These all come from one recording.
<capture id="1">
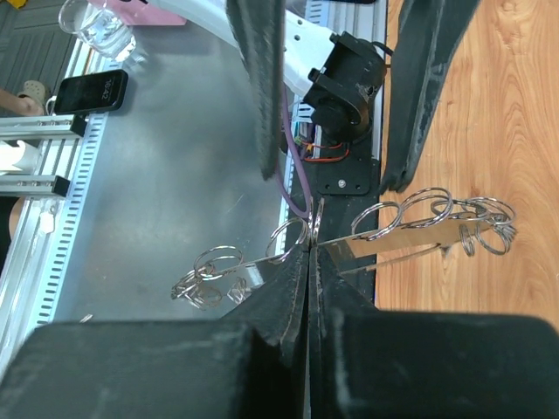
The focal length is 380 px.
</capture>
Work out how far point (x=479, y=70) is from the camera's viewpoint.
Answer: 482 millimetres
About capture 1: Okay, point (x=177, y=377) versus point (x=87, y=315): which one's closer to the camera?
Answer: Point (x=177, y=377)
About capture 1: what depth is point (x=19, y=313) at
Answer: 605 millimetres
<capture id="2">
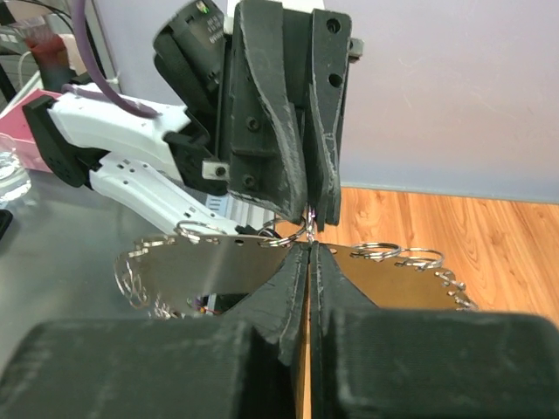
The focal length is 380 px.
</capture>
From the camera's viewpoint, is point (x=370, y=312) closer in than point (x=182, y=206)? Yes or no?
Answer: Yes
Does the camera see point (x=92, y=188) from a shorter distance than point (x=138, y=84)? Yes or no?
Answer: Yes
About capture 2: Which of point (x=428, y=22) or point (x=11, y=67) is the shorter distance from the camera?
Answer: Point (x=428, y=22)
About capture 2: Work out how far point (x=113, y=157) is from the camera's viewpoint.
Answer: 487 millimetres
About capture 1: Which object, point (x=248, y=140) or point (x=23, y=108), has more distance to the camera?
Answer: Point (x=23, y=108)
